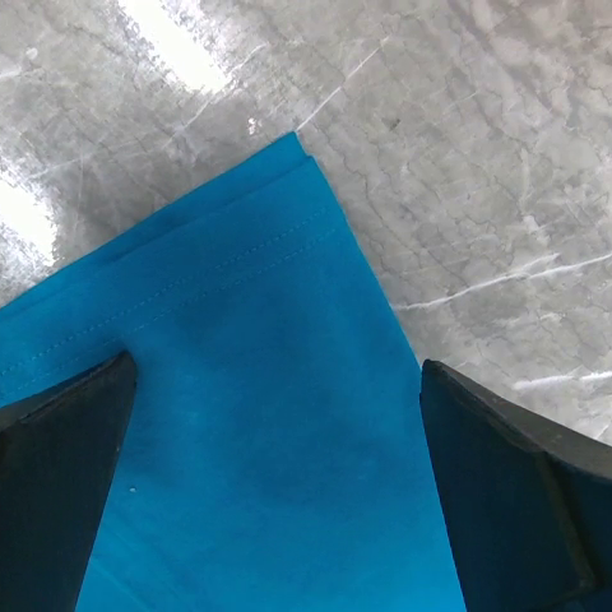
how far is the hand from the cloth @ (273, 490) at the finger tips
5.3 cm

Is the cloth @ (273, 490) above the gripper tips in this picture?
no

